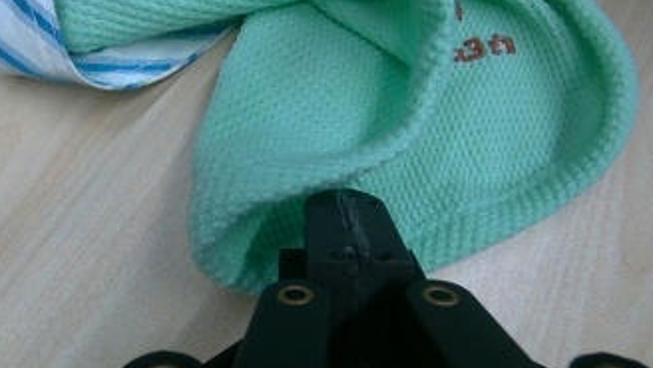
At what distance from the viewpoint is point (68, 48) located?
112mm

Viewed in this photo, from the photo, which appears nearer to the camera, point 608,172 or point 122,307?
point 122,307

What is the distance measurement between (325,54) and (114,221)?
0.072 meters

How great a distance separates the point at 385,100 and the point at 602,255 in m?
0.077

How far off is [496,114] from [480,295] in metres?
0.055

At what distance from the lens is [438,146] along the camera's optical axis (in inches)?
4.72

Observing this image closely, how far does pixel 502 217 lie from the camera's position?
120 millimetres

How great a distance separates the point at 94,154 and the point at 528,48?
5.36 inches

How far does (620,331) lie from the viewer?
119 mm

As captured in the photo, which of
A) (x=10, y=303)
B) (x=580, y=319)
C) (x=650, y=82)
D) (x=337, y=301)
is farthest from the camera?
(x=650, y=82)

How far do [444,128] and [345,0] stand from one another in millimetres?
45

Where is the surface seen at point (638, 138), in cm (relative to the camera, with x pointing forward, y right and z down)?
(14.3, 9.9, -1.4)

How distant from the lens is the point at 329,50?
4.73 inches

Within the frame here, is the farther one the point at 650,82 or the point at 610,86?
the point at 650,82

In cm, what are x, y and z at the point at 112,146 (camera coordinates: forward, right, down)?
(11.6, -5.9, -1.0)

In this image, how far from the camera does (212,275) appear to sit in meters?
0.092

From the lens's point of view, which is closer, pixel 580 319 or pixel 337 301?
pixel 337 301

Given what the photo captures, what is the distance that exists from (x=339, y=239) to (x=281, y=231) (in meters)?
0.024

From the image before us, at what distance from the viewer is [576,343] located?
117mm

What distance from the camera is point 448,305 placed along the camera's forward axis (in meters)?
0.063

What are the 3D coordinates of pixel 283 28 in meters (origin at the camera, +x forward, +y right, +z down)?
(0.119, -0.012, -0.042)

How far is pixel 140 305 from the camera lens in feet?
0.338

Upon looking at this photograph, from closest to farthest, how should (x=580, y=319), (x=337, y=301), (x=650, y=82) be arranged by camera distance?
(x=337, y=301), (x=580, y=319), (x=650, y=82)
